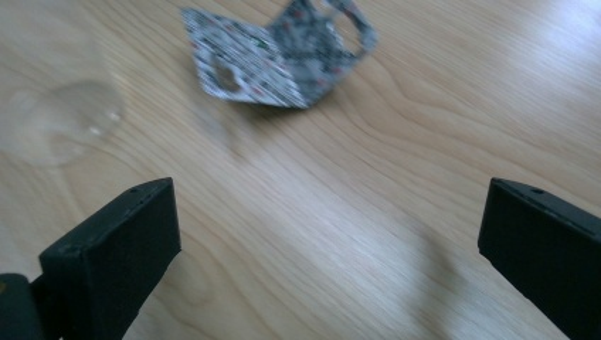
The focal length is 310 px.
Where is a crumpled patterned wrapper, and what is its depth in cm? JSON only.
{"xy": [279, 54], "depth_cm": 14.7}
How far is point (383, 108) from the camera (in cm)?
13.7
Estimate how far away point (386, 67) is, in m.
0.148
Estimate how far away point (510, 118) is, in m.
0.134
